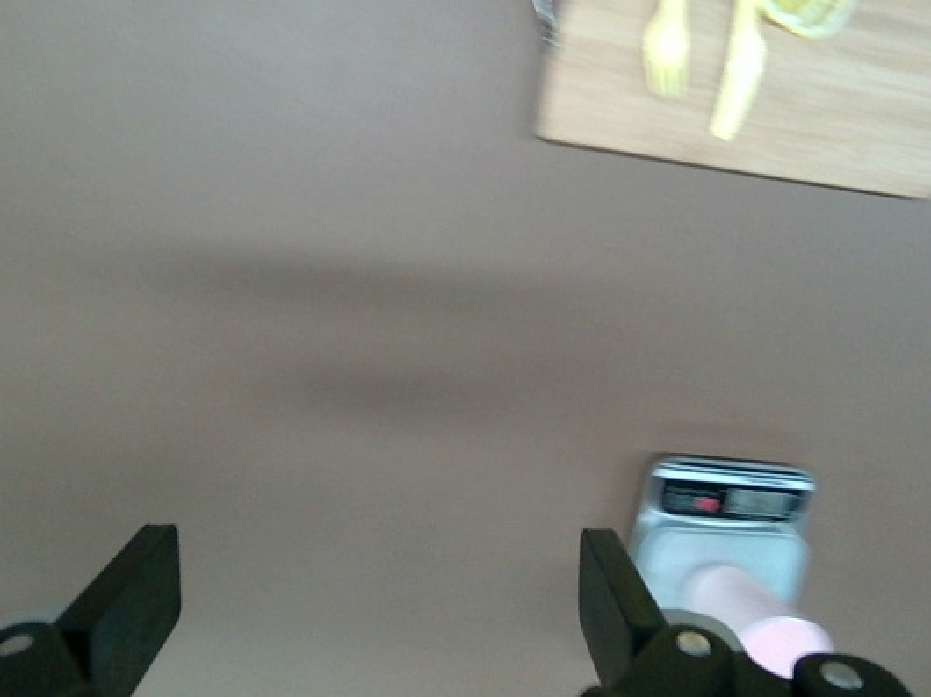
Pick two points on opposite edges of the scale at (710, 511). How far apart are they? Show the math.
Actual size ≈ 14.9 cm
Edges: (634, 529), (806, 543)
Apparent size = √((806 - 634)² + (543 - 529)²) = 173 px
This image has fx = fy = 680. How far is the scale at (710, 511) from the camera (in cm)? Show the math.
Distance = focal length · actual size / apparent size = 680 · 14.9 / 173 = 58.6 cm
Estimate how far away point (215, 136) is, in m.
0.474
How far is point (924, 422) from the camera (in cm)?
60.5
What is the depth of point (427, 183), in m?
0.501
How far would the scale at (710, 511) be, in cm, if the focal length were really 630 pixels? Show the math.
Distance = focal length · actual size / apparent size = 630 · 14.9 / 173 = 54.3 cm
